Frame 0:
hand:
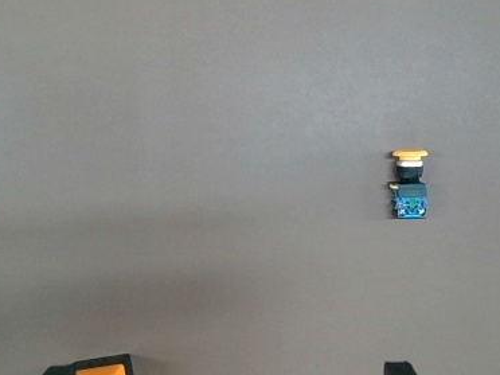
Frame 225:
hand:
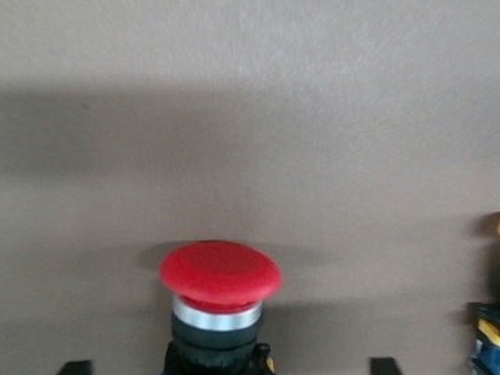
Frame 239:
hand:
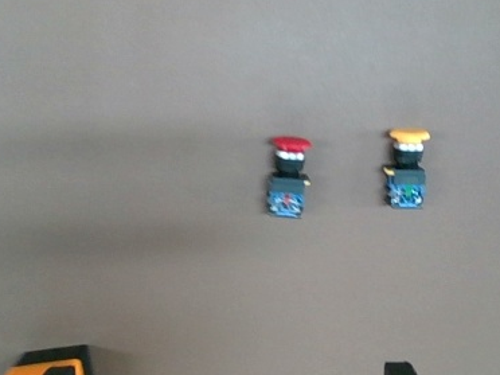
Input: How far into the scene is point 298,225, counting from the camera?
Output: 54.3 cm.
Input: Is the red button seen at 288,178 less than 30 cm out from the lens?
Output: No.
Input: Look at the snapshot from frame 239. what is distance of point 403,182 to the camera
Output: 50.8 cm.
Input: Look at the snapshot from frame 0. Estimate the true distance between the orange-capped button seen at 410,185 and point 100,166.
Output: 35.6 cm.
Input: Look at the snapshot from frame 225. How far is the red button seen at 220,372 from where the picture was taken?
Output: 16.2 cm.
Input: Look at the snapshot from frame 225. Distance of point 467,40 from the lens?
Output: 17.4 cm.
